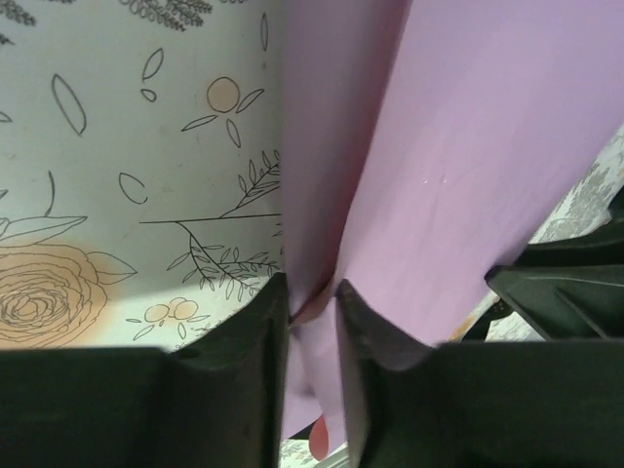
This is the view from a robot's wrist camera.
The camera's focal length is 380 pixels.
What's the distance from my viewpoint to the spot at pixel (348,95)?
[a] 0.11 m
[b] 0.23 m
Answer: [a] 0.11 m
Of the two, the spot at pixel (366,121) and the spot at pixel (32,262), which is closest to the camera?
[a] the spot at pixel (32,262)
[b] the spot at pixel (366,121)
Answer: [a] the spot at pixel (32,262)
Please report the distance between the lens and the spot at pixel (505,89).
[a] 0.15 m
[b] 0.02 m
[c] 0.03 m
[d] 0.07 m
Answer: [a] 0.15 m
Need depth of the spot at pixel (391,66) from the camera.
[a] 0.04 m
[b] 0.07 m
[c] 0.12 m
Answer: [c] 0.12 m
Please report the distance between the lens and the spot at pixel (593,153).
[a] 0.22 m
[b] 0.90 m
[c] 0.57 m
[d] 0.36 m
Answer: [a] 0.22 m
